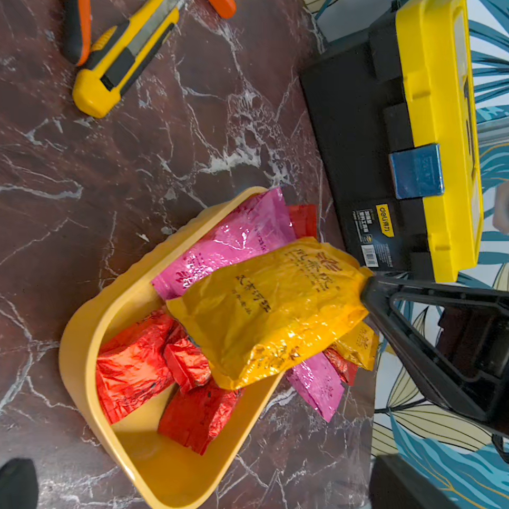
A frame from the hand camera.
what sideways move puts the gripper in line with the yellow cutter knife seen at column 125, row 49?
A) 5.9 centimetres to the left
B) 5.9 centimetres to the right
A) 5.9 centimetres to the left

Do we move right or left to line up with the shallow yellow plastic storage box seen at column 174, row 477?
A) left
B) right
A) left

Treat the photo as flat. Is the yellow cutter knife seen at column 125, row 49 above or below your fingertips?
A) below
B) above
B) above

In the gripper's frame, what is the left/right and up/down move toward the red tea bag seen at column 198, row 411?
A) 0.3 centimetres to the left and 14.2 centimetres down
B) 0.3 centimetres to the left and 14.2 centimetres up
A) 0.3 centimetres to the left and 14.2 centimetres down

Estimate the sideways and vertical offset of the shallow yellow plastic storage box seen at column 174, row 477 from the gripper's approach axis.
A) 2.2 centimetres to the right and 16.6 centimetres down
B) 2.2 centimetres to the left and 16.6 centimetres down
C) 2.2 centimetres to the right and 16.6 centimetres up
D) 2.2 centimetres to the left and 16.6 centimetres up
B) 2.2 centimetres to the left and 16.6 centimetres down

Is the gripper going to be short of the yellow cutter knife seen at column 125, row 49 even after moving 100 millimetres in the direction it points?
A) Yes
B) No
A) Yes

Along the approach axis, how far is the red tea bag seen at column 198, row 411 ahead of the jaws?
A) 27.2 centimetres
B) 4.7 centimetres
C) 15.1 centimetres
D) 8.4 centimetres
C) 15.1 centimetres

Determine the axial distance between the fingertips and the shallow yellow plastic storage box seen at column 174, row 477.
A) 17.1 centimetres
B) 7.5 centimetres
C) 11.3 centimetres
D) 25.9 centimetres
C) 11.3 centimetres

